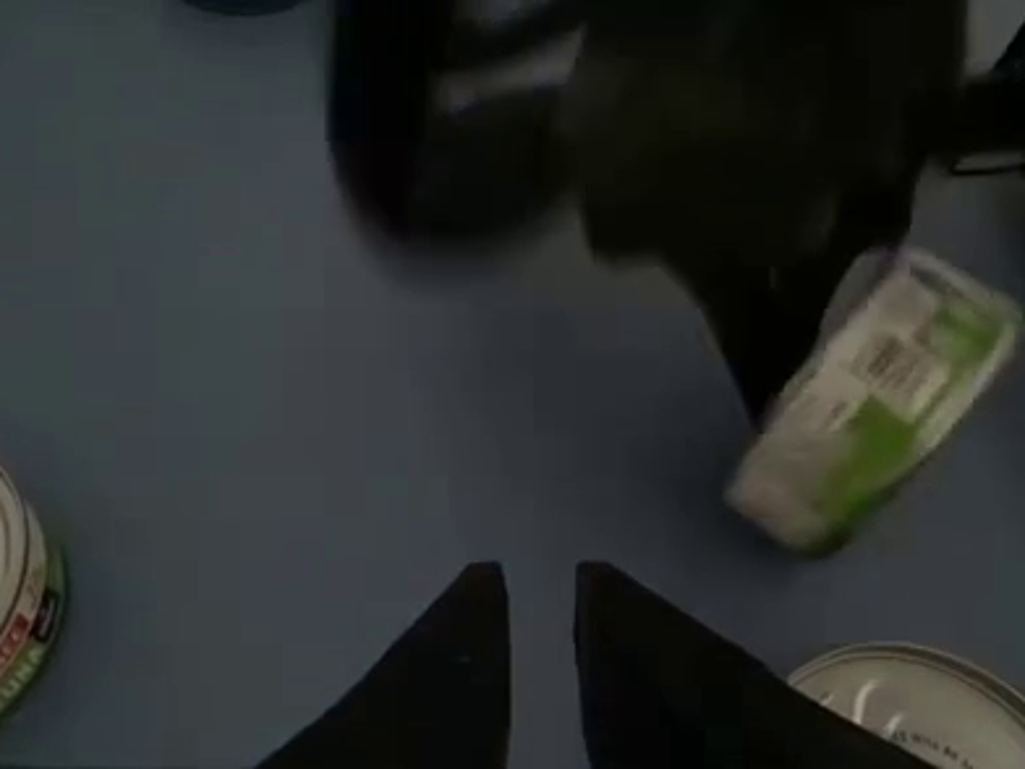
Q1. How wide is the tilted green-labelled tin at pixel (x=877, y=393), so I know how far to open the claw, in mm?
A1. Best guess: 34 mm.

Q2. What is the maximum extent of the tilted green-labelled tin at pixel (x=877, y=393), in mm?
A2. Estimated 76 mm.

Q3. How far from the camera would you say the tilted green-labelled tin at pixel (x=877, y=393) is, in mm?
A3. Roughly 188 mm.

